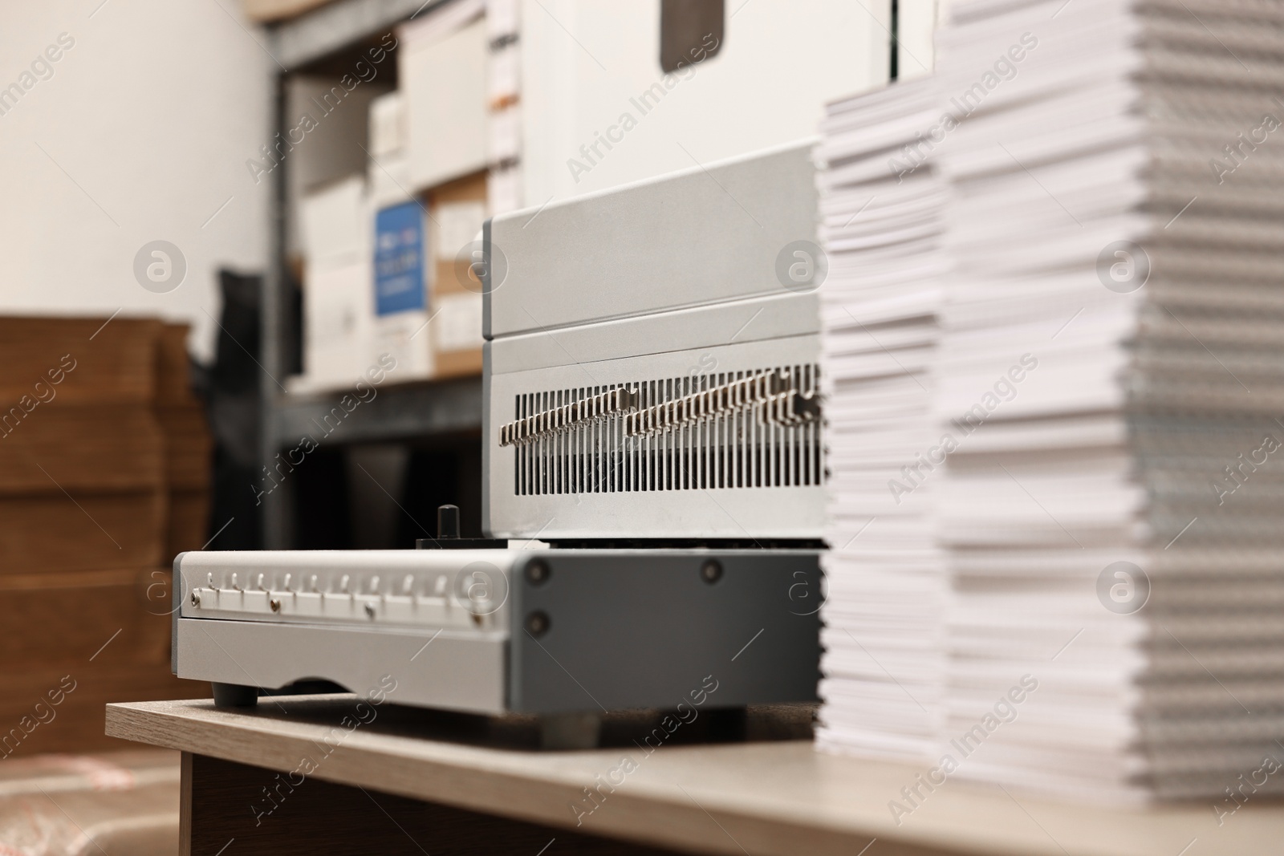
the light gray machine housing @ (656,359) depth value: 4.8 ft
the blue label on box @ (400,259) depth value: 8.9 ft
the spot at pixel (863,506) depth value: 4.3 ft
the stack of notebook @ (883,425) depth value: 4.2 ft
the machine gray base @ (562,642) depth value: 4.2 ft
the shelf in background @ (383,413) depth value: 9.2 ft
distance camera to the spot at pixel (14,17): 9.7 ft
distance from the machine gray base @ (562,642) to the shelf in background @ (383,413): 5.1 ft
